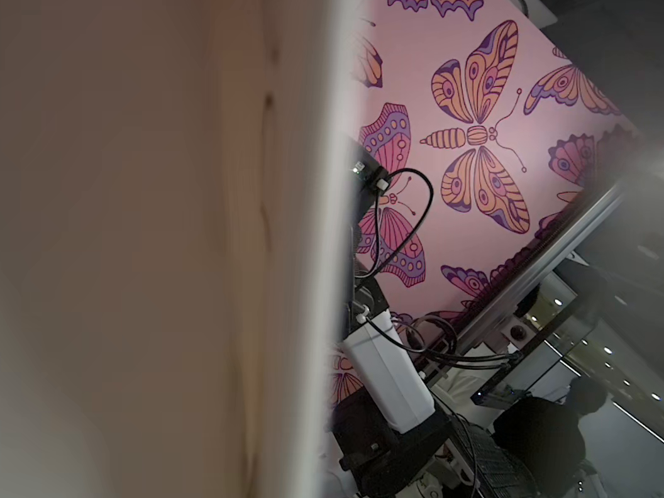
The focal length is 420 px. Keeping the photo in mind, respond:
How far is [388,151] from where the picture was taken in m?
0.737

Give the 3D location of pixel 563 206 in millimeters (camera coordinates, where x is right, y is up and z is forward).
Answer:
(370, 71, 800)

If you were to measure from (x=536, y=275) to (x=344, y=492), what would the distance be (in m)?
0.470

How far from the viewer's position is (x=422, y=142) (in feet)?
2.437

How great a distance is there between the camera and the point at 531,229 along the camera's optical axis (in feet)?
2.629

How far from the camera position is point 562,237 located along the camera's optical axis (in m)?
0.775

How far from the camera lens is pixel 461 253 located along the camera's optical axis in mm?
794

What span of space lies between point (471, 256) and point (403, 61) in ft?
1.080

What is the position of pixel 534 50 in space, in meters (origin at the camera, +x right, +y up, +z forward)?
(0.309, 0.298, 0.736)

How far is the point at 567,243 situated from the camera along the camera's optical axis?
778mm

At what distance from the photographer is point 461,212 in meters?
0.778

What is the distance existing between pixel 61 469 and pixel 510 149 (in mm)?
782

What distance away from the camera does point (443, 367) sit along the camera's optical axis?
31.32 inches

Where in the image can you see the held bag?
(84, 241)

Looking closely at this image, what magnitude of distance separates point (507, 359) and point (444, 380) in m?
0.159
